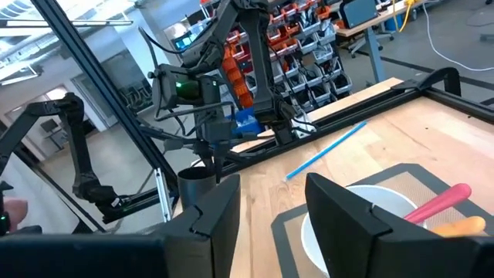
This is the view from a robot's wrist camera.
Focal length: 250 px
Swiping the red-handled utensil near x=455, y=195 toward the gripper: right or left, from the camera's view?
left
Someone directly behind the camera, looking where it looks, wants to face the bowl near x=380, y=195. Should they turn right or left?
right
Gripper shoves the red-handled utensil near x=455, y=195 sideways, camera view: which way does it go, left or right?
right
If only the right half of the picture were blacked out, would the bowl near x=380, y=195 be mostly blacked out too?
yes
